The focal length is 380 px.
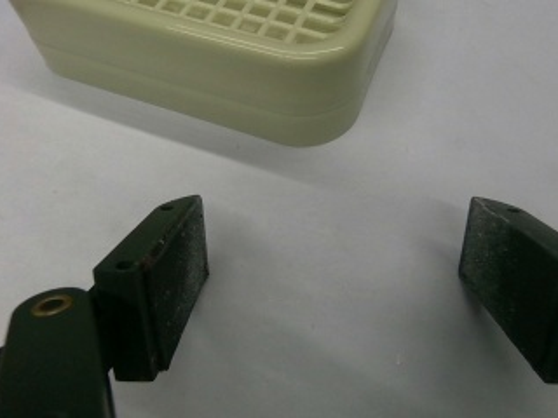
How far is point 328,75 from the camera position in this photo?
0.101 meters

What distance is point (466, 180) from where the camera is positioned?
0.115 m

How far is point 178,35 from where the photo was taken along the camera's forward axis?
0.104 metres

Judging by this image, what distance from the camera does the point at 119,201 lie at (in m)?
0.117

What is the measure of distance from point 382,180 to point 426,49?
0.064 m

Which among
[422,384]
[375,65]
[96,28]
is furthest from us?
[375,65]

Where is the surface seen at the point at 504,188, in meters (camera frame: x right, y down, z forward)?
(0.070, -0.006, 0.113)

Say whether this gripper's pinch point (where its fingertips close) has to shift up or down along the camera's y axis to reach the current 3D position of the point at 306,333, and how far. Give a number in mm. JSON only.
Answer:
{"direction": "down", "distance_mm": 25}

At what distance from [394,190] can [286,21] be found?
0.068 m

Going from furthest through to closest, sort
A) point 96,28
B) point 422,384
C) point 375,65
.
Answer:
point 375,65
point 96,28
point 422,384

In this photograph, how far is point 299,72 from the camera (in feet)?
0.325

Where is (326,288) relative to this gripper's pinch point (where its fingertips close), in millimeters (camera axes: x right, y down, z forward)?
(-3, 15, -11)

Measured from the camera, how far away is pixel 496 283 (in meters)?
0.076

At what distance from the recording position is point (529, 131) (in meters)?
0.122

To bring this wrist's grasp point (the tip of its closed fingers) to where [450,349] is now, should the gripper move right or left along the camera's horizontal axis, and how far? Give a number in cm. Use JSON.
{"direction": "right", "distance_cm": 2.7}

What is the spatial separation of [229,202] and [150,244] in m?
0.047

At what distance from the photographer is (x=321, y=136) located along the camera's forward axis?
0.119 metres

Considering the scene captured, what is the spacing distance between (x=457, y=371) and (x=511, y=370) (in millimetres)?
13

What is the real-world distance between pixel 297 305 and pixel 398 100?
8.1 centimetres

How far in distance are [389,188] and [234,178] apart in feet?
0.157

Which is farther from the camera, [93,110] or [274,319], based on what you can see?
[93,110]

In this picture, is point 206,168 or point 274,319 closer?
point 274,319

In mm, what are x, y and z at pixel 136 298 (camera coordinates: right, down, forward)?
(-23, 14, 62)

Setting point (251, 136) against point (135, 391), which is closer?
point (135, 391)

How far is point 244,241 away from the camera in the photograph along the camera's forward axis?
109 mm

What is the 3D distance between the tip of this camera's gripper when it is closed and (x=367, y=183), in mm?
19

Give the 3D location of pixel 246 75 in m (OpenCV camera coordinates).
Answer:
(-0.009, -0.037, 0.105)
